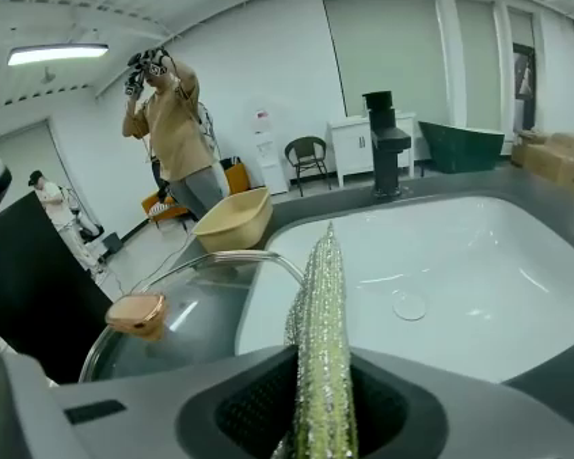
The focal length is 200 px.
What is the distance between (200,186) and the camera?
1.400m

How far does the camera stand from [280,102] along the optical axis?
2.600m

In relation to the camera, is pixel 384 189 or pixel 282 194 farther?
pixel 282 194

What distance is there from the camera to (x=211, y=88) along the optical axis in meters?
2.625

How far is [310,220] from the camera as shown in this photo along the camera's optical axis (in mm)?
360

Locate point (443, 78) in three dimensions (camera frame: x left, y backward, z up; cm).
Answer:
(-208.5, -200.8, 220.3)

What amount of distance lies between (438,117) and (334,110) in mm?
1553

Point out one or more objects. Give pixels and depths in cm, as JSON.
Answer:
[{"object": "lid", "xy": [183, 299], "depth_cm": 25.7}]

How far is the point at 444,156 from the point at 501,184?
2477 mm

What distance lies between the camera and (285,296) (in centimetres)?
21.1

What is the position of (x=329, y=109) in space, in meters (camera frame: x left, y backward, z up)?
(-0.532, -2.539, 1.647)

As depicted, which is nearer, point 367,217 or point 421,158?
point 367,217

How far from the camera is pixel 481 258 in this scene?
0.189 meters

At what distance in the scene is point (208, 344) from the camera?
0.188 meters

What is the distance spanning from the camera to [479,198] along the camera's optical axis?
276mm

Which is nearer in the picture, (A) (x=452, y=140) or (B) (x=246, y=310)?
(B) (x=246, y=310)

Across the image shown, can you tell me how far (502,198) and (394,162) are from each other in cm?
22.9

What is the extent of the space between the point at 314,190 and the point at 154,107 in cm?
202.0
